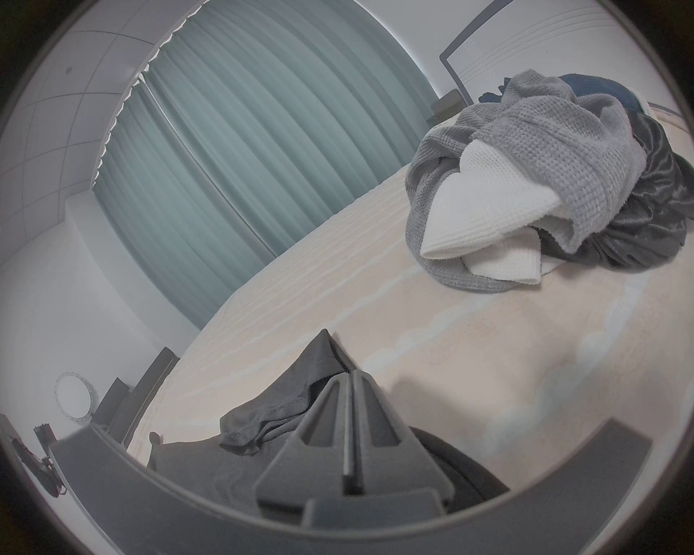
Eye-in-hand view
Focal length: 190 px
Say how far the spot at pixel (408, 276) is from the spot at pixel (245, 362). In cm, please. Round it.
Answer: 25 centimetres
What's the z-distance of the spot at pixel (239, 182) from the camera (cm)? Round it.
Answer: 118 centimetres
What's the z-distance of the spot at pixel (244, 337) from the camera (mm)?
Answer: 335 millimetres
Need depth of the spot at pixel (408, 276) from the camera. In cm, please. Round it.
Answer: 17 centimetres
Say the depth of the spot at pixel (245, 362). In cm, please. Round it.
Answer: 24 centimetres
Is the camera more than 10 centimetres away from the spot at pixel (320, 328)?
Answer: yes
